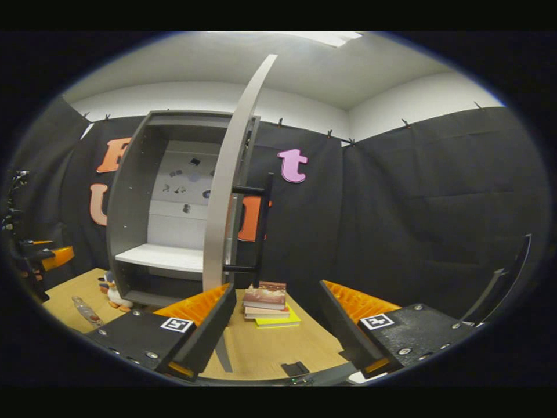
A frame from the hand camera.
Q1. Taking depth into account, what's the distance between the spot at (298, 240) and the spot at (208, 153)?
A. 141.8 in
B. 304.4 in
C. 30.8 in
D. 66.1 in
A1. C.

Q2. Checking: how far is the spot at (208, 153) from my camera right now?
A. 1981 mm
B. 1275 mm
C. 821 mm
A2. C.

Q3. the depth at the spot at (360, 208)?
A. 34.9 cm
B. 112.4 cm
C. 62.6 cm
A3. B.

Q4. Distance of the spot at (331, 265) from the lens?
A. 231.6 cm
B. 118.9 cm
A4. B.

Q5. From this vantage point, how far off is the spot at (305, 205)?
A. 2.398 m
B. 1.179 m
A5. B.

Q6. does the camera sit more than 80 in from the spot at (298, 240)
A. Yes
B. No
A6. B.

